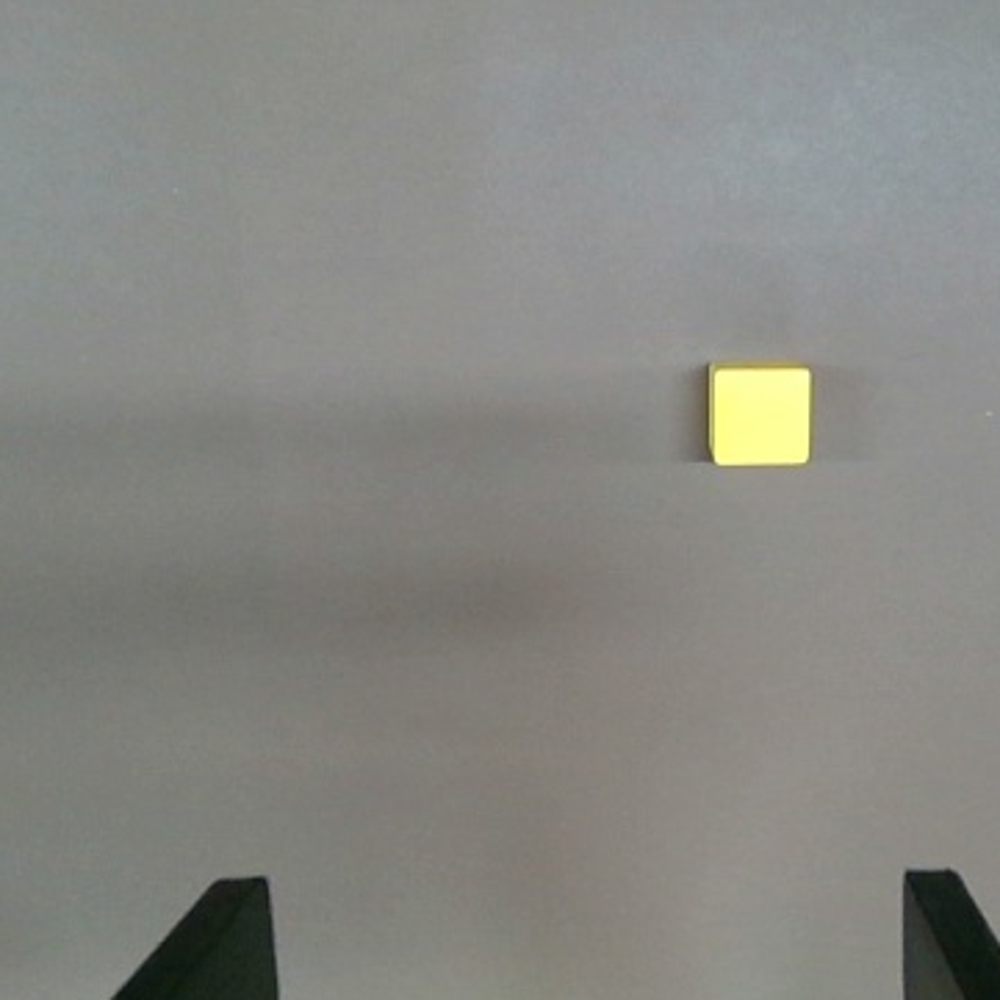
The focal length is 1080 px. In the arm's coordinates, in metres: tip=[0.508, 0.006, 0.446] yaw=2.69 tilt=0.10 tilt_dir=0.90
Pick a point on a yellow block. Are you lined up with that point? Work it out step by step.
Yellow block: pixel (760, 403)
Spot straight below the gripper: (650, 439)
Offset right in the image ~ 0.058 m
Offset up in the image ~ 0.025 m
Image right, in the arm's axes = (cos(yaw), sin(yaw)) = (cos(2.69), sin(2.69)) = (-0.900, 0.436)
Image up, in the arm's axes = (-sin(yaw), cos(yaw)) = (-0.436, -0.900)
Move = offset right * image right + offset up * image up = 0.058 * (-0.900, 0.436) + 0.025 * (-0.436, -0.900) = (-0.063, 0.003) m
Target = tip + move = (0.508, 0.006) + (-0.063, 0.003) = (0.445, 0.009) m
Length of the move = sqrt((-0.063)**2 + 0.003**2) = 0.063 m
Lined up (within 0.02 m)? 0.063 >= 0.02, so no
